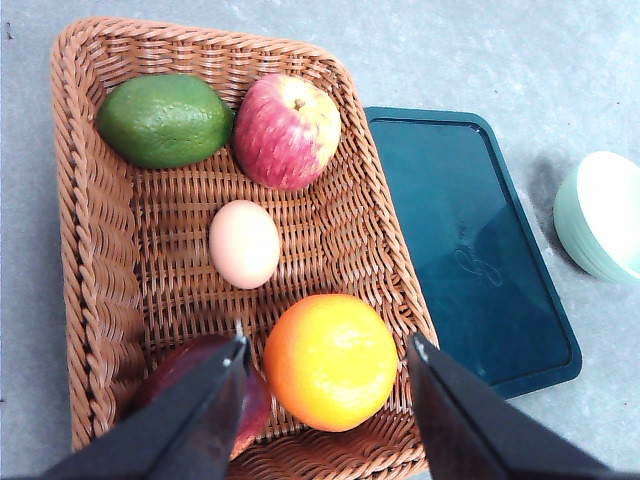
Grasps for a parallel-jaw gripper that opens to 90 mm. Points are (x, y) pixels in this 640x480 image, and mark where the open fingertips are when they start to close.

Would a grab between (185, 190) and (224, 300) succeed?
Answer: No

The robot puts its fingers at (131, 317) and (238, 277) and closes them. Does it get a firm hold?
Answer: No

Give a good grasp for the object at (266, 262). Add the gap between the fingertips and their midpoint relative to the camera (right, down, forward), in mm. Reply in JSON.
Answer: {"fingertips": [[189, 250], [285, 254]], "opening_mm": 64, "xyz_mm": [-62, 9, 303]}

